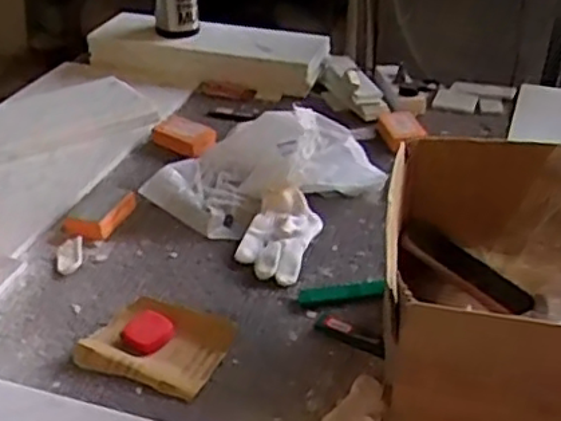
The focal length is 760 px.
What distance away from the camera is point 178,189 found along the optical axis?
1073mm

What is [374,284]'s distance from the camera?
36.73 inches

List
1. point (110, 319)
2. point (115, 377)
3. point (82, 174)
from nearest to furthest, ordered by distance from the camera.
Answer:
1. point (115, 377)
2. point (110, 319)
3. point (82, 174)

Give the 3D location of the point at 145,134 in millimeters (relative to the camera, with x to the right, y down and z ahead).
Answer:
(-222, -125, 1256)

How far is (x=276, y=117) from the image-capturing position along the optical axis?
111.8cm

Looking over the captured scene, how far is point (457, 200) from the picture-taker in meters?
0.851

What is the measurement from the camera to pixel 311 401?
800mm

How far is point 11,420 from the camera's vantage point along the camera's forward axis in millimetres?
755

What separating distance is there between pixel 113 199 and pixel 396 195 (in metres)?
0.523

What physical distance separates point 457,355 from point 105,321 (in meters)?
0.472

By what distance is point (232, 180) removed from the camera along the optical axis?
112.7 cm

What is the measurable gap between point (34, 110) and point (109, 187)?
0.265 metres

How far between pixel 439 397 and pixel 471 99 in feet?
2.500

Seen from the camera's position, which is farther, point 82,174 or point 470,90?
point 470,90

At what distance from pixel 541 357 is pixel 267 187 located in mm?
549

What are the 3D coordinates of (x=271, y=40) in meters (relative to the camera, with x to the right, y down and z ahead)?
(-0.017, -0.310, 1.385)

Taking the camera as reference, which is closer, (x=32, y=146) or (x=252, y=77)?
(x=32, y=146)

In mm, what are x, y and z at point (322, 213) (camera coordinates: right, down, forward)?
(58, 5, 1062)

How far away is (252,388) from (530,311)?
0.310 meters

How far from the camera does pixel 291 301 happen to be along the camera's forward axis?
93.3 cm

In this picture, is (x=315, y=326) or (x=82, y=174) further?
(x=82, y=174)

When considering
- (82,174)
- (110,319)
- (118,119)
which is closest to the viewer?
(110,319)

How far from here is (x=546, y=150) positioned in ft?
2.631
